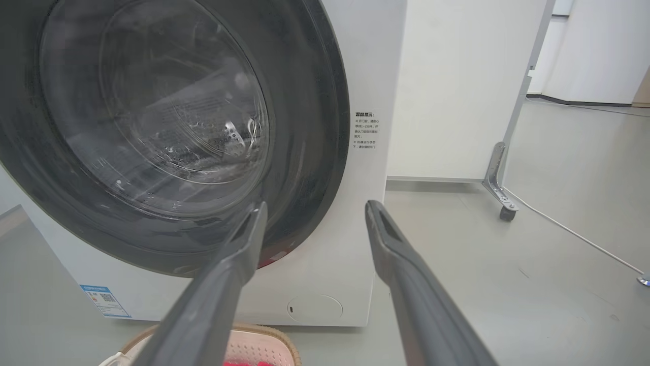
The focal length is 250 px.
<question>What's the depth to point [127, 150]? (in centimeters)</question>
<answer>39.4</answer>
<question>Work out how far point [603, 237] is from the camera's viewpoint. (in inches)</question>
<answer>32.7</answer>
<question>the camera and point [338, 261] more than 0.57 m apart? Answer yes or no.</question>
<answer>No</answer>
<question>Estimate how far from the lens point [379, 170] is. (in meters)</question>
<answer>0.362</answer>
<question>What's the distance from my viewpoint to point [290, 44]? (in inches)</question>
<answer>10.4</answer>
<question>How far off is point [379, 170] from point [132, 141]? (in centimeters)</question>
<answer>38.8</answer>
